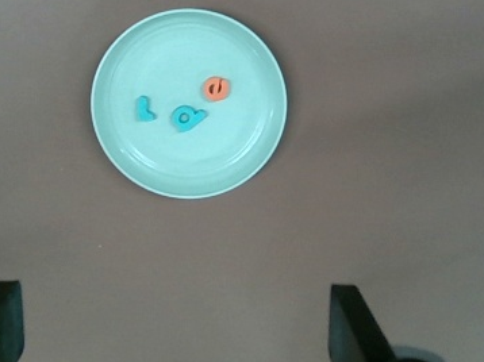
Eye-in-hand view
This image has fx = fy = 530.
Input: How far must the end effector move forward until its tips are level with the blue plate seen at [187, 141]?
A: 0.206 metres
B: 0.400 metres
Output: B
